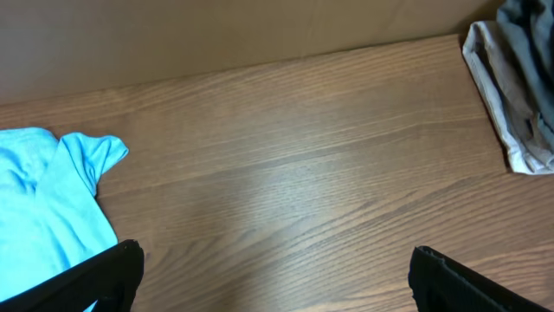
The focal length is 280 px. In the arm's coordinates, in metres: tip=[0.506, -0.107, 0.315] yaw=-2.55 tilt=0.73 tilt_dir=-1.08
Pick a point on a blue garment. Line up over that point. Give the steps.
Blue garment: pixel (56, 230)
Spot straight below the gripper: (254, 238)
Offset right in the picture ≈ -0.258 m
Offset up in the picture ≈ 0.006 m
Picture right, in the arm's axes = (cos(yaw), sin(yaw)) = (cos(-2.55), sin(-2.55)) = (-0.830, -0.558)
Picture up, in the arm's axes = (-sin(yaw), cos(yaw)) = (0.558, -0.830)
Move = offset right × picture right + offset up × picture up = -0.258 × (-0.830, -0.558) + 0.006 × (0.558, -0.830) = (0.217, 0.139) m
Target = tip + move = (0.506, -0.107) + (0.217, 0.139) = (0.723, 0.032) m
Length of the move = √(0.217² + 0.139²) = 0.258 m
Already lined up (within 0.02 m)? 0.258 ≥ 0.02, so no
